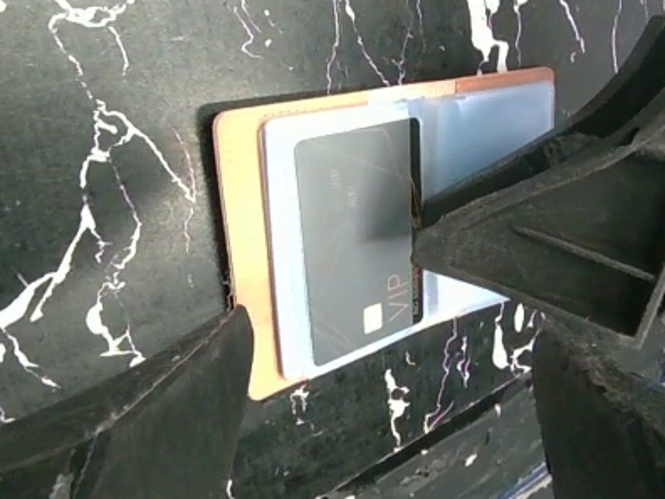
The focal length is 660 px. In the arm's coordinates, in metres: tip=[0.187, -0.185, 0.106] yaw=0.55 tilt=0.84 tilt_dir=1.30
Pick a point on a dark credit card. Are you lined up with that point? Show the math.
Dark credit card: pixel (358, 177)
Going straight down, the gripper lands at: (224, 229)
Gap right in the image: about 0.050 m
Gap up in the image: about 0.010 m
Image right, in the arm's axes = (cos(yaw), sin(yaw)) = (cos(0.55), sin(0.55)) = (0.853, 0.523)
Image up, in the arm's axes = (-sin(yaw), cos(yaw)) = (-0.523, 0.853)
Move = gap right * image right + gap up * image up = 0.050 * (0.853, 0.523) + 0.010 * (-0.523, 0.853) = (0.037, 0.035) m
Target = tip + move = (0.187, -0.185) + (0.037, 0.035) = (0.224, -0.150) m
Distance to move = sqrt(0.037^2 + 0.035^2) = 0.051 m
Lined up (within 0.02 m)? 0.051 >= 0.02, so no
